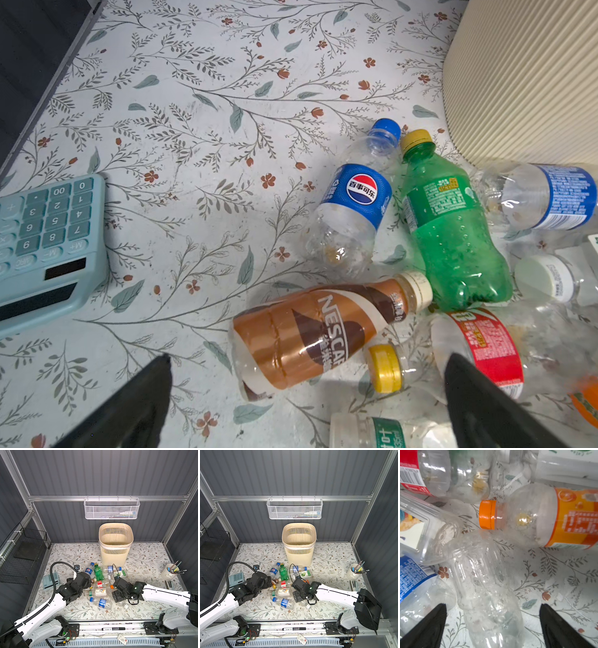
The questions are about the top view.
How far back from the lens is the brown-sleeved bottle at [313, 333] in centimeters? 18.9cm
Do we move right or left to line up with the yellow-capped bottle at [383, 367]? right
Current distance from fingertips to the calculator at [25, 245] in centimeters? 29.5cm
